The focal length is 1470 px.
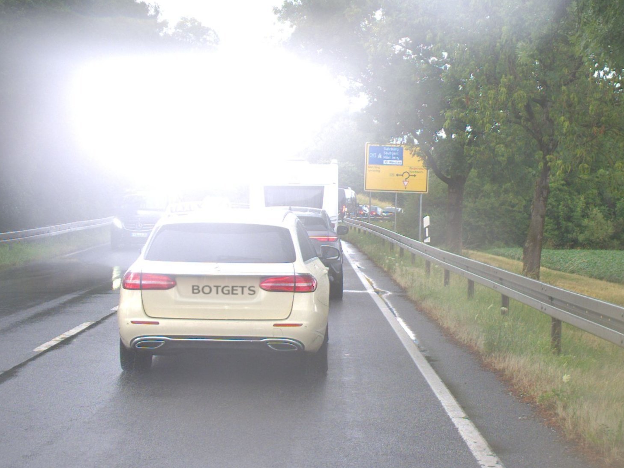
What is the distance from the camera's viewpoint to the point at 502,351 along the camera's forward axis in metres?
14.7

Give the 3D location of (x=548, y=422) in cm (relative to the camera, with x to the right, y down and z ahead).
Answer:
(170, 134, 1053)

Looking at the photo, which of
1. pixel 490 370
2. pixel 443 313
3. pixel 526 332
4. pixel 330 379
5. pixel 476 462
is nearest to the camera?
pixel 476 462

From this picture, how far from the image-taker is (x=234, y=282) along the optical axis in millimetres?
11987

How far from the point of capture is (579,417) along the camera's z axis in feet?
34.4

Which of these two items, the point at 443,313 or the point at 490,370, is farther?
the point at 443,313

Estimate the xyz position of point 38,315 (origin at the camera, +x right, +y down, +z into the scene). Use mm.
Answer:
(-3695, 1095, 19909)

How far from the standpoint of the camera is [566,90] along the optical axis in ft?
115

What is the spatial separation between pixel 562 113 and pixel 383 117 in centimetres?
1692

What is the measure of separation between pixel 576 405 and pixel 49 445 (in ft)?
12.7

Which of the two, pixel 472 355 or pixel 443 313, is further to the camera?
pixel 443 313

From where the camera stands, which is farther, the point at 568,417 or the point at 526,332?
the point at 526,332

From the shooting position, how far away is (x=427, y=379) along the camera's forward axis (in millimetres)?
13066

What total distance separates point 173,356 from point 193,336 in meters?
0.26

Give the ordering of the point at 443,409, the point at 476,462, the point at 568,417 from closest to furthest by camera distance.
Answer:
the point at 476,462
the point at 568,417
the point at 443,409

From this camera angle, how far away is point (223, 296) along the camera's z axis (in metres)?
12.0

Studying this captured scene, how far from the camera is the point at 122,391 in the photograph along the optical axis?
1203 centimetres

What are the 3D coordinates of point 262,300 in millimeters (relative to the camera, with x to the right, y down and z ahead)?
(-410, 537, 12025)

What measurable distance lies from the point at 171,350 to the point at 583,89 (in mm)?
24391

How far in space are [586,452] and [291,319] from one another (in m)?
3.45

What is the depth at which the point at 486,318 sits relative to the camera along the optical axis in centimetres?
1834

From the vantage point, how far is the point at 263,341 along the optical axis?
470 inches

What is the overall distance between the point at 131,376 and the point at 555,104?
87.8 ft
